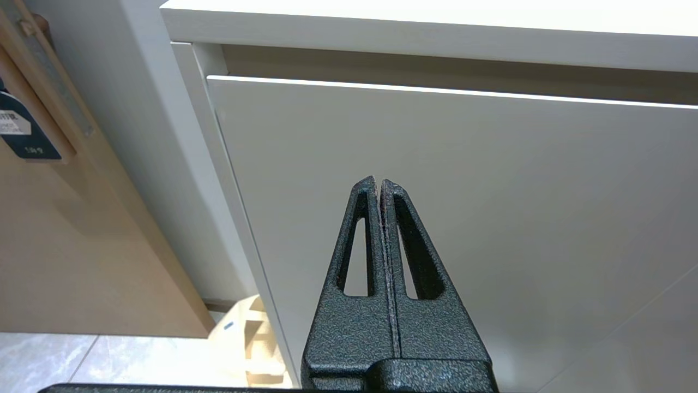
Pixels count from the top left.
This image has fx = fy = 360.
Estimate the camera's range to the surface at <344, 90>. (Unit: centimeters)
20.6 cm
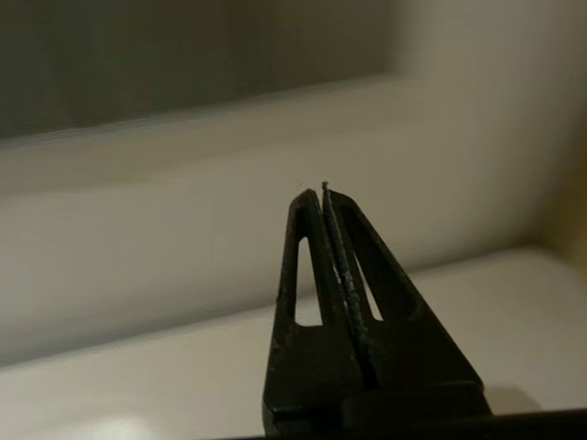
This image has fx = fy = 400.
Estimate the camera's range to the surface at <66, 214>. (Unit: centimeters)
26.7 cm
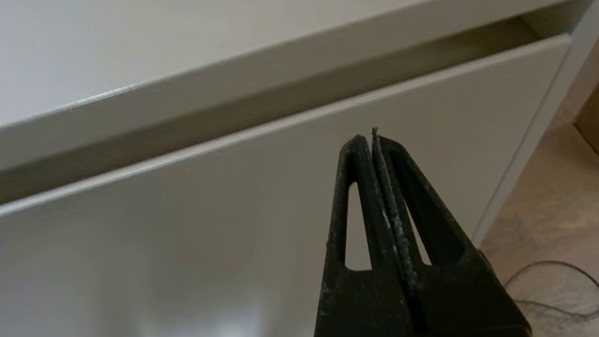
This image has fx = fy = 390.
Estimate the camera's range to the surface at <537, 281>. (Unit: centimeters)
99.7 cm
